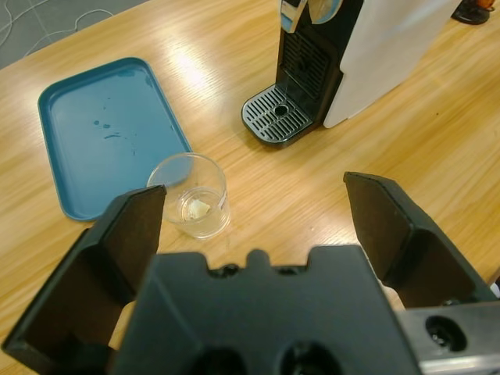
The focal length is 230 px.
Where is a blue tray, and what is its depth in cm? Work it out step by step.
Pixel: (110, 125)
Edge pixels: (51, 163), (168, 104)
Size in the image = sqrt((168 - 51)^2 + (163 - 104)^2) = 131 px
Physical size: about 17.3 cm
Distance from the camera = focal length * physical size / size in the image = 230 * 17.3 / 131 = 30.4 cm
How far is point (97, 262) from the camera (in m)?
0.073
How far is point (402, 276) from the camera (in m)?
0.083
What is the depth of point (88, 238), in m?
0.073
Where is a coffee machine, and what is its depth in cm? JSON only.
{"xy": [348, 51], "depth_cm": 21.2}
